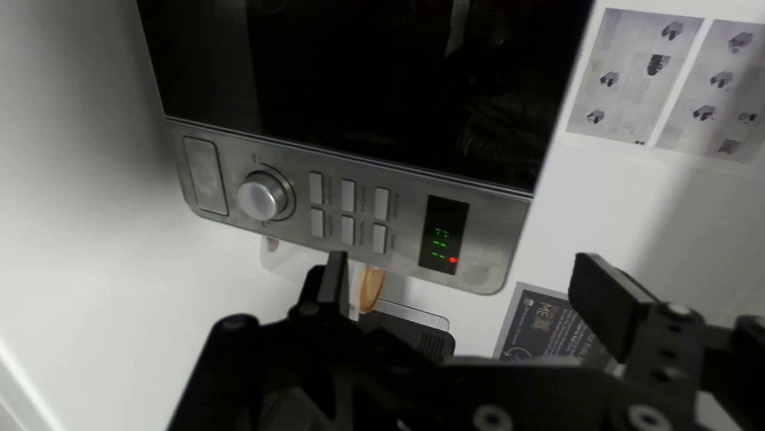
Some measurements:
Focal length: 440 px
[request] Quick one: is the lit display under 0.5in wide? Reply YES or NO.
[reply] NO
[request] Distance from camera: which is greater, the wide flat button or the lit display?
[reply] the wide flat button
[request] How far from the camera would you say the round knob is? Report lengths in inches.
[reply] roughly 11.2in
